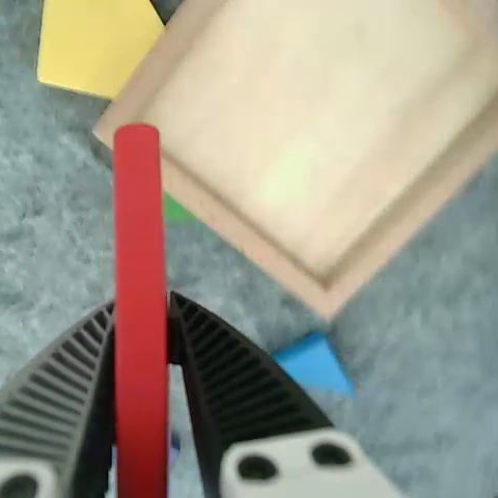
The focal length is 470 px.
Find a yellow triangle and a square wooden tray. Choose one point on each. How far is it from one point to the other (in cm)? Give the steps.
Yellow triangle: at (95, 40), depth ≈ 17.5 cm
Square wooden tray: at (322, 125), depth ≈ 18.0 cm
Gap in the image plane ≈ 9.1 cm
Depth gap = 18.0 - 17.5 = 0.5 cm
Distance = √(gap in the image plane² + depth gap²) = √(9.1² + 0.5²) = 9.1 cm
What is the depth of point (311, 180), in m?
0.186
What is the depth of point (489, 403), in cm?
22.3
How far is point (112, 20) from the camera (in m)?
0.173
